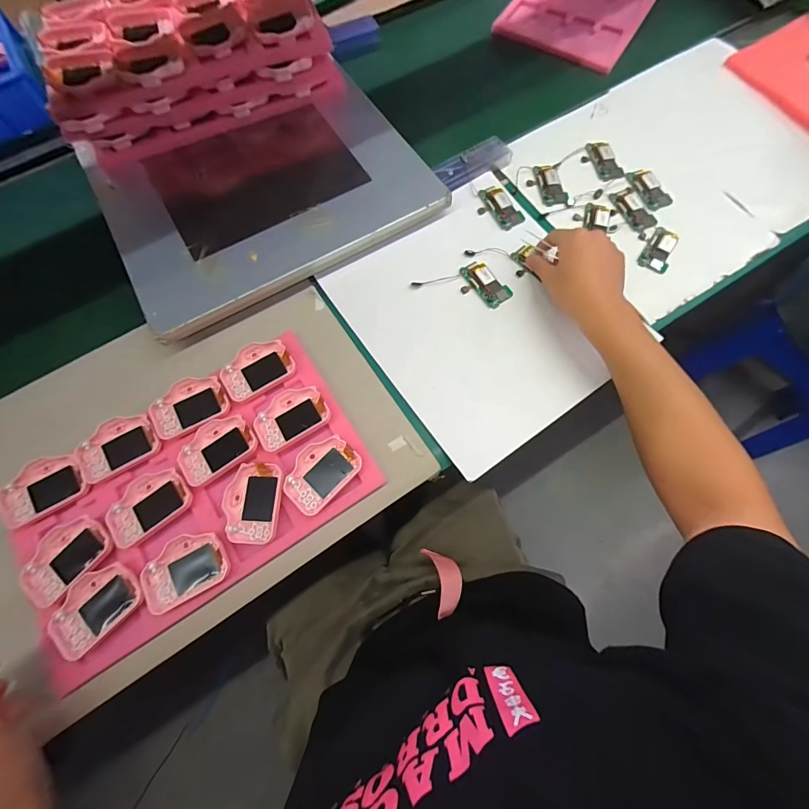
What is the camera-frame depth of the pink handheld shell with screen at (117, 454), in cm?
43.1
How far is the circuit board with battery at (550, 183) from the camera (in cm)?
55.6
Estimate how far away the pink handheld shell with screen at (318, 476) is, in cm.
42.0
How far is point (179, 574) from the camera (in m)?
0.386
